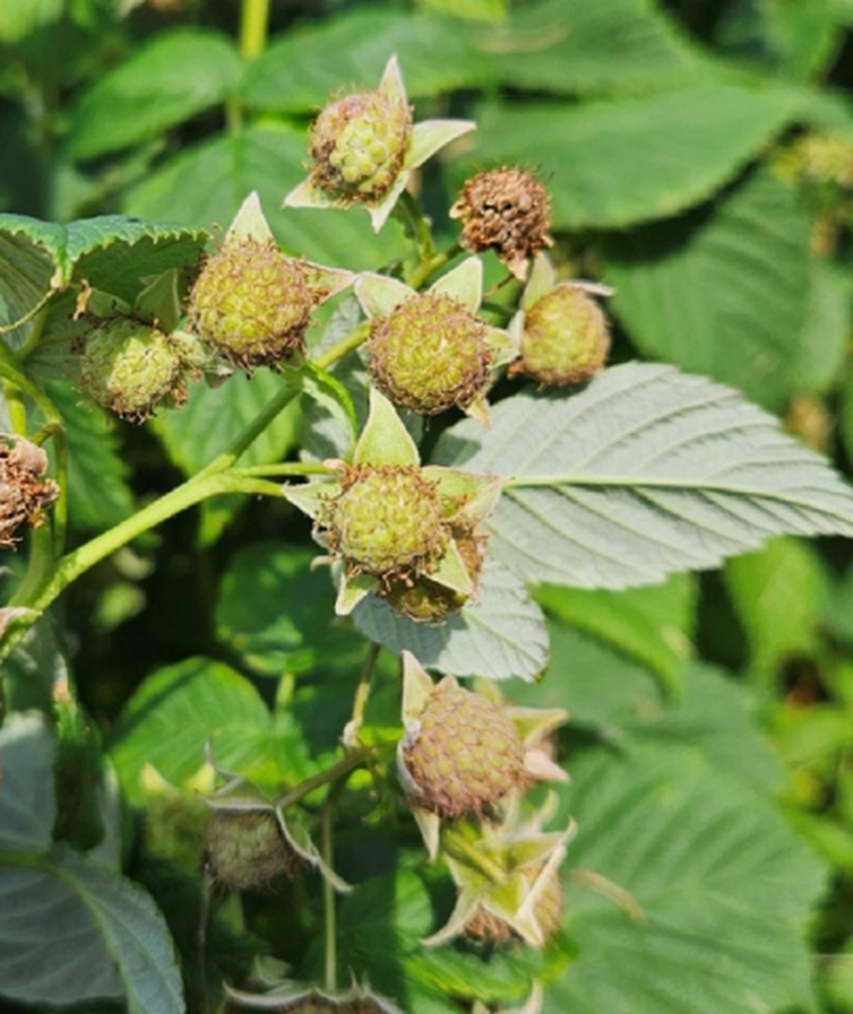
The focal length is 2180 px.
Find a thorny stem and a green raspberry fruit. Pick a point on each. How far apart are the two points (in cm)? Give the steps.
Thorny stem: at (364, 689), depth ≈ 24.1 cm
Green raspberry fruit: at (463, 753), depth ≈ 22.2 cm
Offset in the image plane ≈ 1.2 cm
Depth offset = 24.1 − 22.2 = 1.9 cm
Total distance = √(offset in the image plane² + depth offset²) = √(1.2² + 1.9²) = 2.2 cm
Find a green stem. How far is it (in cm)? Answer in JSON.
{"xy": [330, 898], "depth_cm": 23.6}
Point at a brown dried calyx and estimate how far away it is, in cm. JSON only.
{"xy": [505, 216], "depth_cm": 23.1}
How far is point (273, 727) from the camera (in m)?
0.27
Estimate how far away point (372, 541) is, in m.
0.21
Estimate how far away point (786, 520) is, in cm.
23.9
